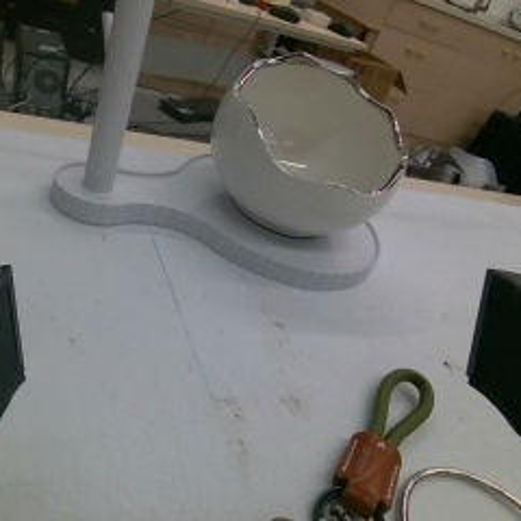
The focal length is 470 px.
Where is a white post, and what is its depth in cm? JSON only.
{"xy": [124, 85], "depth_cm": 27.5}
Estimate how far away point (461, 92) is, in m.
3.04
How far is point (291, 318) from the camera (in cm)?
28.9
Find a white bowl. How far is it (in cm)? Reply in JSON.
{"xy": [311, 157], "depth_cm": 38.0}
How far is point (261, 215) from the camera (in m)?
0.32
